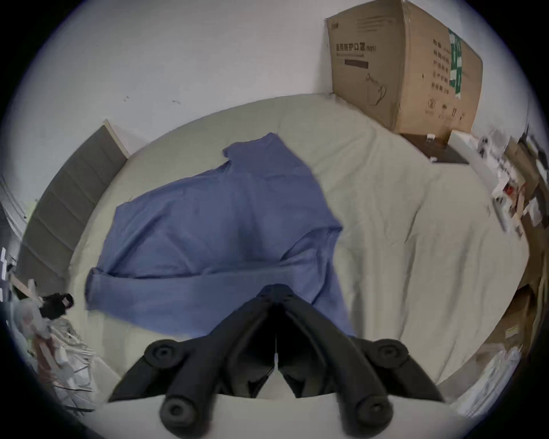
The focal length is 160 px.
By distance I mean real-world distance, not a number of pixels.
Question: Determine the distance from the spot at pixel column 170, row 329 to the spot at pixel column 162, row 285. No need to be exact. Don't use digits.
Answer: seventy-four millimetres

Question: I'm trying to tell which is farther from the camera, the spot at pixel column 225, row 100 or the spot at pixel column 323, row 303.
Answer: the spot at pixel column 225, row 100

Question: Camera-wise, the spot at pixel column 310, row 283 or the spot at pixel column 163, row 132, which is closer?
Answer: the spot at pixel column 310, row 283

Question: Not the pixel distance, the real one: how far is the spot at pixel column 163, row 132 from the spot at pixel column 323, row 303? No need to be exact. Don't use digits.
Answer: one thousand two hundred forty-six millimetres

